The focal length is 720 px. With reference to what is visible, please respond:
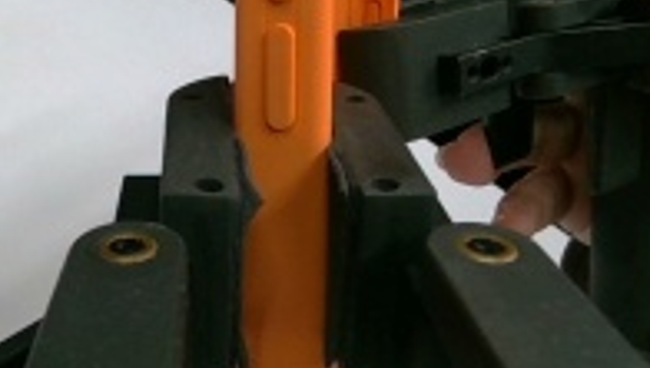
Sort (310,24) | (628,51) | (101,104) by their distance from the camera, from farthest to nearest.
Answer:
(101,104), (628,51), (310,24)

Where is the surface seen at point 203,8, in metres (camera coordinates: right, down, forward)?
(-0.091, -0.131, 0.523)

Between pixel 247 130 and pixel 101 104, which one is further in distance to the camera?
pixel 101 104

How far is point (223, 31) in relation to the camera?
0.511 m

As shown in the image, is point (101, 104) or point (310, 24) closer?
point (310, 24)

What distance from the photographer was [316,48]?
7.8cm

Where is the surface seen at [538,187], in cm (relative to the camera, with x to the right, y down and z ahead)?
(6.3, 0.1, 22.7)

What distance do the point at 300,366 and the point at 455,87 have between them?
0.305 feet

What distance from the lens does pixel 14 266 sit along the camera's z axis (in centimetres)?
26.0

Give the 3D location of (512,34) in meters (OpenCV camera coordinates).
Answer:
(0.042, -0.034, 0.169)

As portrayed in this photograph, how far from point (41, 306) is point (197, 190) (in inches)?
8.24

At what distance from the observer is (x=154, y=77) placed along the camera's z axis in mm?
414

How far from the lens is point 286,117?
0.079 meters

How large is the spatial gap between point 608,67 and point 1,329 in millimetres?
202

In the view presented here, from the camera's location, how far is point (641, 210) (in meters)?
0.221

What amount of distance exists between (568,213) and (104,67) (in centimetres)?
26.3

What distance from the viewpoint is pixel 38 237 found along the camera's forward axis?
0.909ft

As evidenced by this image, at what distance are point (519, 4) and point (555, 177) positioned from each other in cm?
7.2

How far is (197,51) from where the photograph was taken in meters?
0.467

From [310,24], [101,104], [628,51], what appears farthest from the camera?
[101,104]

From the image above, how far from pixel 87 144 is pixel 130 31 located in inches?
5.10

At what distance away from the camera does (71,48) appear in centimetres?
38.7

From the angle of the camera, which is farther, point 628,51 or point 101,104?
point 101,104
